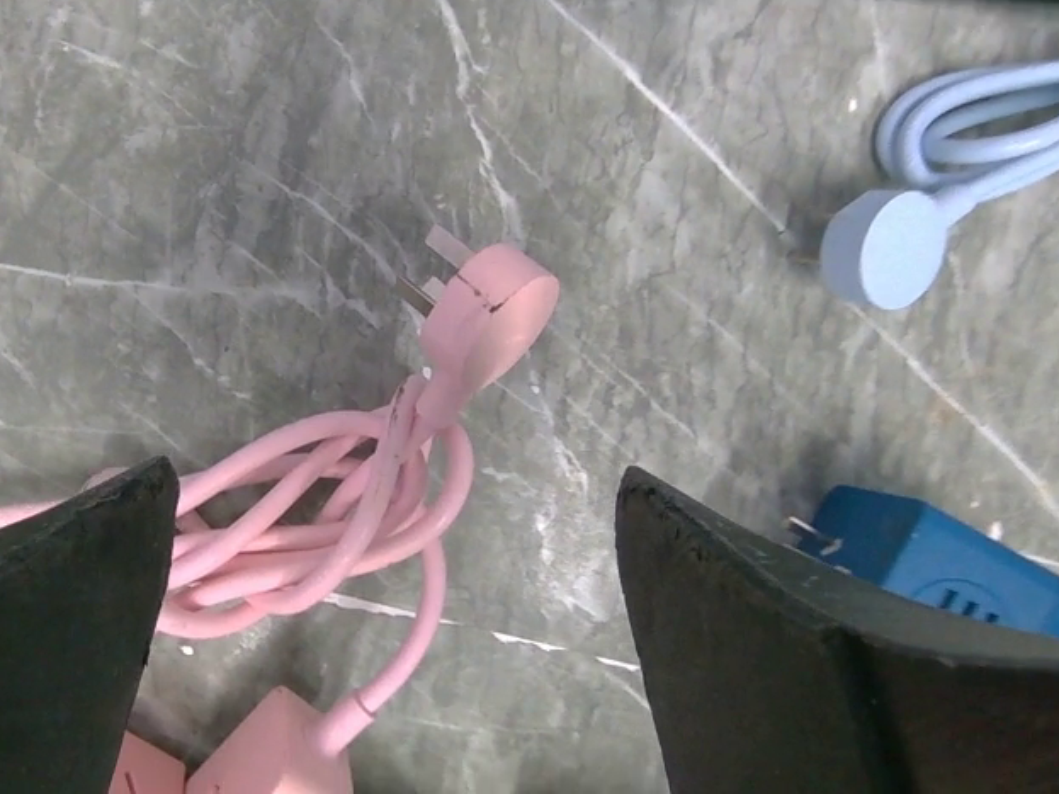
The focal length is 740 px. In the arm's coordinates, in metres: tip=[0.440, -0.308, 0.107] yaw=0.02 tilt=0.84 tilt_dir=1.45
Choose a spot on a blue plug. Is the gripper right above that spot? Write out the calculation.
Blue plug: at (886, 538)
Spot straight below the gripper: (377, 446)
Offset right in the picture ≈ 0.151 m
Offset up in the picture ≈ -0.029 m
Picture right, in the arm's axes = (cos(yaw), sin(yaw)) = (cos(0.02), sin(0.02)) = (1.000, 0.020)
Picture up, in the arm's axes = (-sin(yaw), cos(yaw)) = (-0.020, 1.000)
Move = offset right × picture right + offset up × picture up = 0.151 × (1.000, 0.020) + (-0.029) × (-0.020, 1.000) = (0.152, -0.026) m
New position = tip + move = (0.440, -0.308) + (0.152, -0.026) = (0.592, -0.334) m
Length of the move = √(0.152² + (-0.026)²) = 0.154 m
Lined up (within 0.02 m)? 0.154 ≥ 0.02, so no
